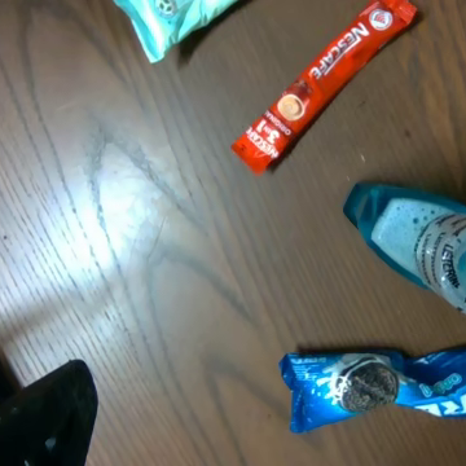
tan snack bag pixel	Not in this picture
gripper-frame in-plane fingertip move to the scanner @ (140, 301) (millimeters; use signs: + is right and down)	Not in frame
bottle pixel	(443, 246)
